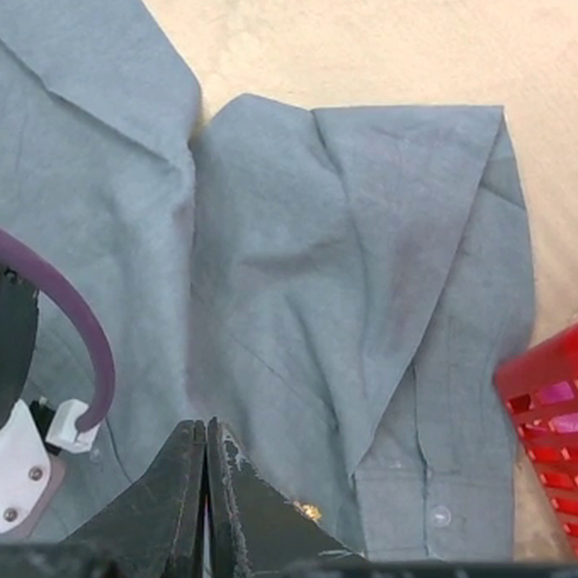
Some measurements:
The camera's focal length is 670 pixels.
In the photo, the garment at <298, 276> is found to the right of the gripper.
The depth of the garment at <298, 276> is three hundred eighty-seven millimetres.
